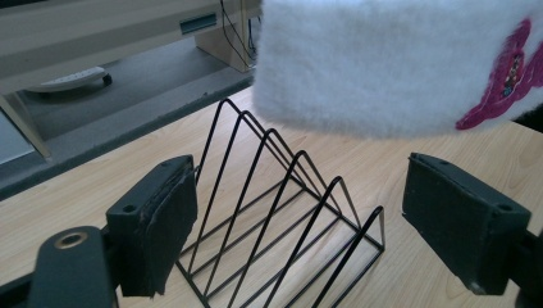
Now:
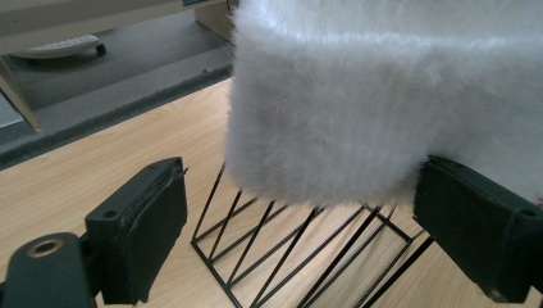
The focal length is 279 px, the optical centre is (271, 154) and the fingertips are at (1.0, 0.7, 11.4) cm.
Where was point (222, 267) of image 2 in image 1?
[200, 281]
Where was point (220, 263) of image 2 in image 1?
[199, 277]
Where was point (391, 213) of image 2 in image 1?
[365, 223]
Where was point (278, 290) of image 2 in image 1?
[253, 301]
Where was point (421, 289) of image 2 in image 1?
[392, 295]
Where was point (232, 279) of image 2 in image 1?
[207, 293]
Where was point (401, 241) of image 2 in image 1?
[373, 250]
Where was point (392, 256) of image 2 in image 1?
[364, 264]
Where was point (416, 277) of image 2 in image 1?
[387, 284]
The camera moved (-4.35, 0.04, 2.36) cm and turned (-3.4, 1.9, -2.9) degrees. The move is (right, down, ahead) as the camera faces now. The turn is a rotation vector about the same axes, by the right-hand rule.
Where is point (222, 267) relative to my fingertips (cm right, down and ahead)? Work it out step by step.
Match in image 1: (200, 281)
Lens distortion: small
Corrected for the turn = (200, 281) rotated by (3.4, -1.9, 2.9) degrees = (186, 259)
Disparity in x = 186 - 222 = -36 px
Pixels from centre = 186 - 271 = -85 px
Depth = (focal length * move right - pixels from centre * move ahead) / disparity = (279 * (-4.35) - (-85) * 2.36) / (-36) = (-1213.65 - (-200.6)) / (-36) = -1013.05 / (-36) = 28.1 cm
Right of the camera = (x - centre x) * depth / focal length = (222 - 271) * 28.1 / 279 = -4.9 cm
Down from the camera = (y - centre y) * depth / focal length = (267 - 154) * 28.1 / 279 = 11.4 cm
From the fingertips = (right, down, depth) - fingertips = (-4.9, 11.4, 28.1) - (1.0, 0.7, 11.4) = (-5.9, 10.7, 16.7) cm
Between the fingers? no
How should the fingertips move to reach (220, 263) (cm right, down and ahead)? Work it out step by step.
Match in image 1: (199, 277)
Lens distortion: small
Corrected for the turn = (199, 277) rotated by (3.4, -1.9, 2.9) degrees = (185, 255)
Disparity in x = 185 - 220 = -35 px
Pixels from centre = 185 - 271 = -86 px
Depth = (focal length * move right - pixels from centre * move ahead) / disparity = (279 * (-4.35) - (-86) * 2.36) / (-35) = (-1213.65 - (-202.96)) / (-35) = -1010.69 / (-35) = 28.9 cm
Right of the camera = (x - centre x) * depth / focal length = (220 - 271) * 28.9 / 279 = -5.3 cm
Down from the camera = (y - centre y) * depth / focal length = (263 - 154) * 28.9 / 279 = 11.3 cm
From the fingertips = (right, down, depth) - fingertips = (-5.3, 11.3, 28.9) - (1.0, 0.7, 11.4) = (-6.3, 10.6, 17.5) cm
Between the fingers? no
